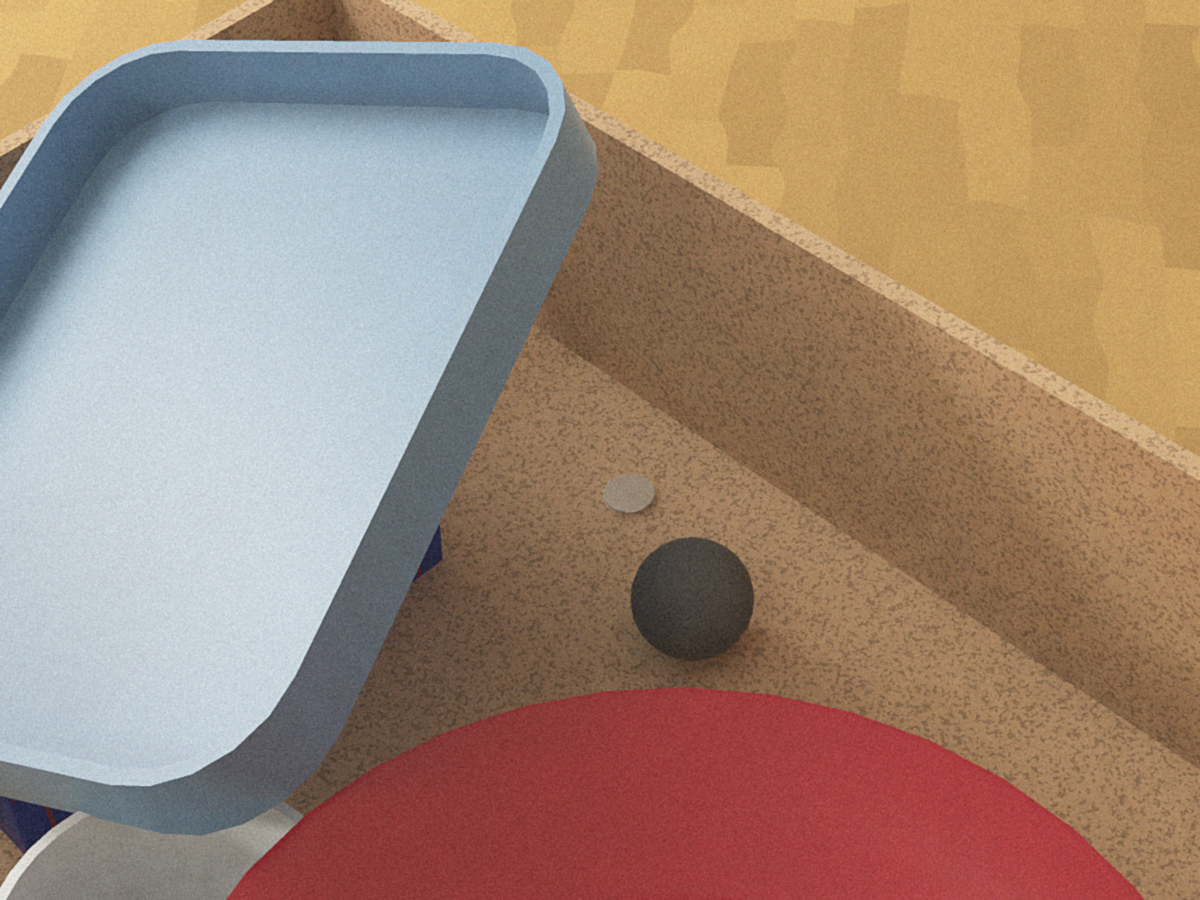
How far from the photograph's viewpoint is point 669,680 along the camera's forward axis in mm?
731

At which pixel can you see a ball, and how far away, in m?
[692,599], 0.709 m

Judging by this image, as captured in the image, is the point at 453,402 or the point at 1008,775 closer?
the point at 453,402

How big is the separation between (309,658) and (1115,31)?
1.788ft

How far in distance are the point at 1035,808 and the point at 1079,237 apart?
350 millimetres

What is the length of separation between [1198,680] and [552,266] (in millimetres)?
226

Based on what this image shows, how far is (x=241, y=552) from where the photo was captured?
0.623 meters

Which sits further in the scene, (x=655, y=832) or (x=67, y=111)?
(x=67, y=111)

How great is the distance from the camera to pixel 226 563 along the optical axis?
62.3cm

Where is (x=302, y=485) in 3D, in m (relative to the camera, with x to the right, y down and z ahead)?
(-0.083, 0.010, 0.630)

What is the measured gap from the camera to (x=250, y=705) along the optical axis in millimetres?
589

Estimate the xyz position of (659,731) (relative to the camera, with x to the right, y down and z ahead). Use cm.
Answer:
(1.6, 7.4, 59.9)

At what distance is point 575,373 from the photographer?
2.735 ft

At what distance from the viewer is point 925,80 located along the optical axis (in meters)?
0.947

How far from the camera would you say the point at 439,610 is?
758 mm

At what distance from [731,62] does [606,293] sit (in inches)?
8.07

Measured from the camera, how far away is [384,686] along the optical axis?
737 millimetres

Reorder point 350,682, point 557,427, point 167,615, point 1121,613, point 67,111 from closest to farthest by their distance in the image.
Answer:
1. point 350,682
2. point 167,615
3. point 1121,613
4. point 67,111
5. point 557,427
